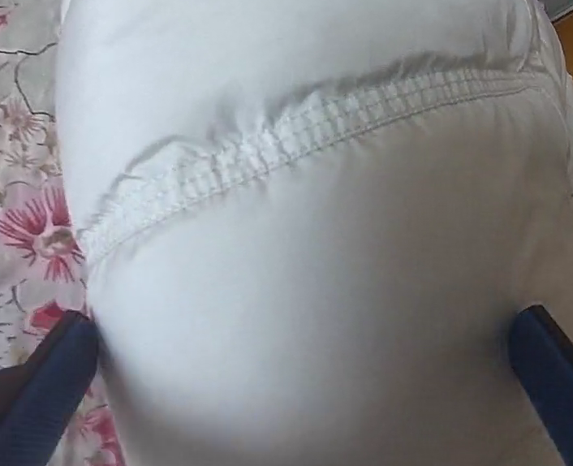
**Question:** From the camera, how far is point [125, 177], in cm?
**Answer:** It's roughly 10.6 cm from the lens.

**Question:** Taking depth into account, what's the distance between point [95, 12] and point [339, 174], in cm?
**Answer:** Straight line: 7.6 cm.

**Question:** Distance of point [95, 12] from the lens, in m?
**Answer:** Approximately 0.113 m.

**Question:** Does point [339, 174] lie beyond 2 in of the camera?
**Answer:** Yes

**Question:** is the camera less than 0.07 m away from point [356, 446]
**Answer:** No

